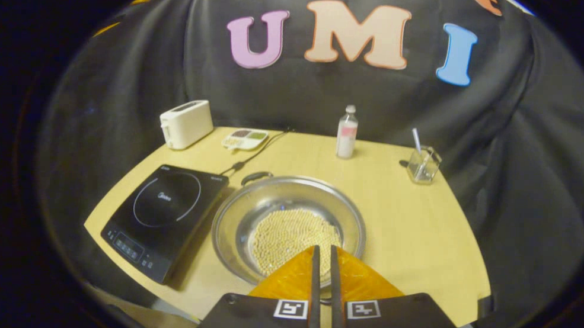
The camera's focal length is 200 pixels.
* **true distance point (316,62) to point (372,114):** 12.5 in
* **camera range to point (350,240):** 12.1 in
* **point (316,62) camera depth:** 24.4 in
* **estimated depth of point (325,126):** 30.8 in
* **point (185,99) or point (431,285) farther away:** point (185,99)
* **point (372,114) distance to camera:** 26.8 in
